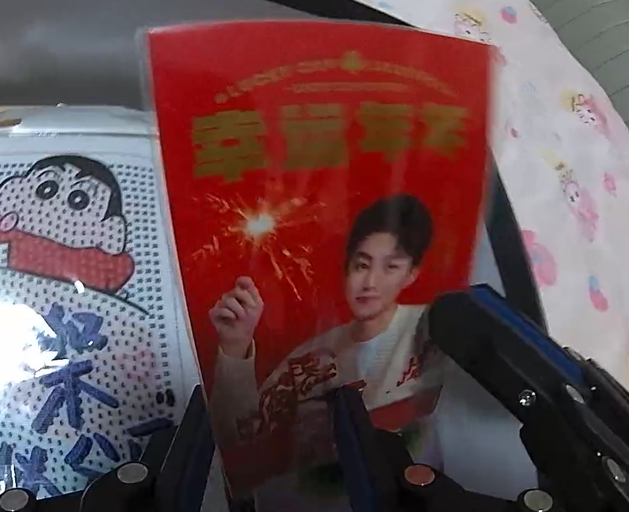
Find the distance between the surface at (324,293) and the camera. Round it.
10 centimetres
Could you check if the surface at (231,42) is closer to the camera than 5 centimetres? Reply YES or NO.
NO
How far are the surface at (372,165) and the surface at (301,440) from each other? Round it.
9 centimetres
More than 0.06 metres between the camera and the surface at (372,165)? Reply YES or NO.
YES
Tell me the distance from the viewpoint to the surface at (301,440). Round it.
12 centimetres
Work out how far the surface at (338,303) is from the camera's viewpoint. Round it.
10 centimetres
